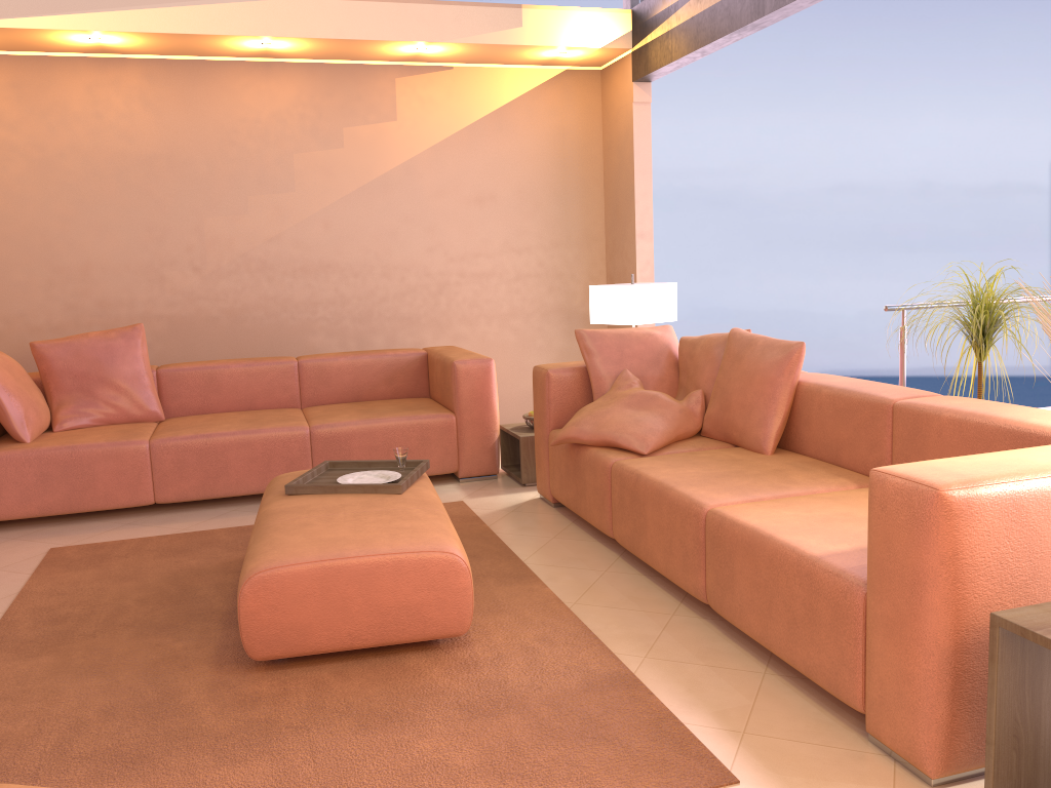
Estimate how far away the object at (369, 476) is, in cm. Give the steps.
Opposite edges: (337, 478), (401, 476)
Physical span ~ 24.1 cm
Apparent span = sqrt((401 - 337)**2 + (478 - 476)**2) = 64 px
Focal length ~ 910 px
Depth = focal length * physical span / apparent span = 910 * 24.1 / 64 = 342.7 cm
